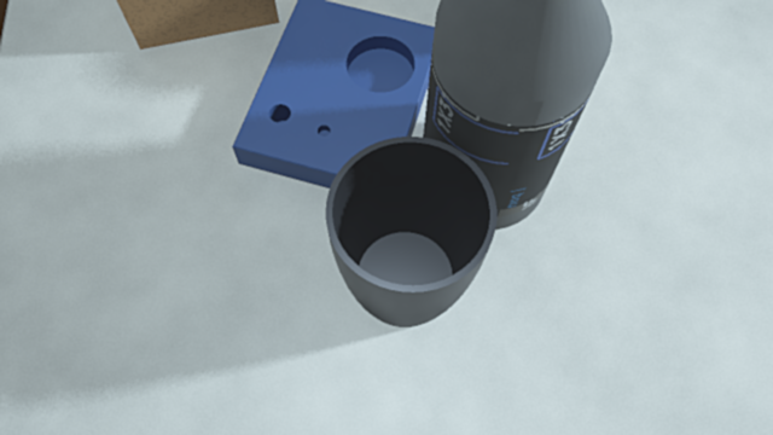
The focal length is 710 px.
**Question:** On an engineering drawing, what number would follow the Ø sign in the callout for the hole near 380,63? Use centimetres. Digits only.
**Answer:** 3.4

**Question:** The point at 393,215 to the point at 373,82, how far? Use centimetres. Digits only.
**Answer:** 8.0

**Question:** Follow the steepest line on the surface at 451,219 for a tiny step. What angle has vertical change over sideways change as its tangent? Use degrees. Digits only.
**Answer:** 82

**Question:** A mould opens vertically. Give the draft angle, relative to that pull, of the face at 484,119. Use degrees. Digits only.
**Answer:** 1

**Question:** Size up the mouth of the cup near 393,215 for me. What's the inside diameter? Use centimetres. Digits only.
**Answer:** 5.5

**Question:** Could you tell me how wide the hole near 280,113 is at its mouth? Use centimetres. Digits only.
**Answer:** 1.0

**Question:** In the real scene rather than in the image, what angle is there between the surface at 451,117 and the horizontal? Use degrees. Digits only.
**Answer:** 90

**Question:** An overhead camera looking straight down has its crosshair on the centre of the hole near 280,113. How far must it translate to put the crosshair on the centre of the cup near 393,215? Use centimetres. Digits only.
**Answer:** 9.6

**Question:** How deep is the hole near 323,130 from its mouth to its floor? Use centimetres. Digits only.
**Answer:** 0.5

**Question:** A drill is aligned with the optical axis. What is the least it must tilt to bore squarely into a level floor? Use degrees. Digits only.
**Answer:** 24

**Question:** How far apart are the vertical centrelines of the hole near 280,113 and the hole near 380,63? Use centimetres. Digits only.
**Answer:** 5.5

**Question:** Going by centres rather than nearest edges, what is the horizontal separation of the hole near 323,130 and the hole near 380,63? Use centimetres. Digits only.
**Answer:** 4.6

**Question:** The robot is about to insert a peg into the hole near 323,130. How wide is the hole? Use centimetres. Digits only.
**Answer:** 0.6

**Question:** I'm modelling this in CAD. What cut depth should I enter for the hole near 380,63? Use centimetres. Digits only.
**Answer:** 1.0

